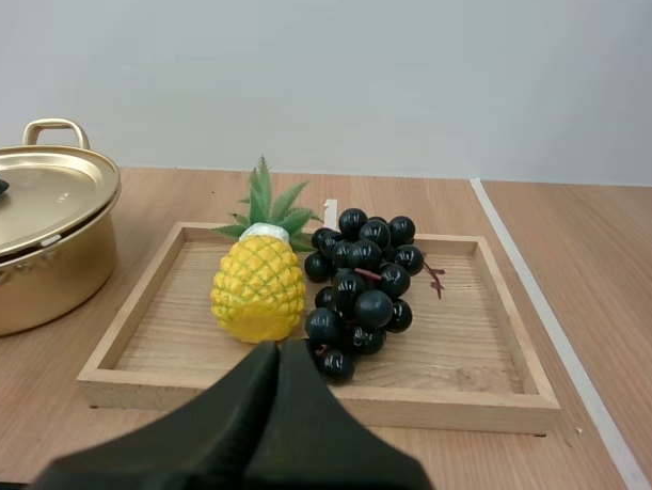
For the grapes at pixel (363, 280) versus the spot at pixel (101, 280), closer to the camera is the grapes at pixel (363, 280).
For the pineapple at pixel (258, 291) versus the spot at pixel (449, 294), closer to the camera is the pineapple at pixel (258, 291).
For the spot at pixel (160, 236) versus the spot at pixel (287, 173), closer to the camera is the spot at pixel (160, 236).
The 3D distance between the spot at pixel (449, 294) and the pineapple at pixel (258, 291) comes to 15.0 cm.
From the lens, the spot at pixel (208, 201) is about 43.1 cm away.
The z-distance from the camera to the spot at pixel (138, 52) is 41.8 cm.
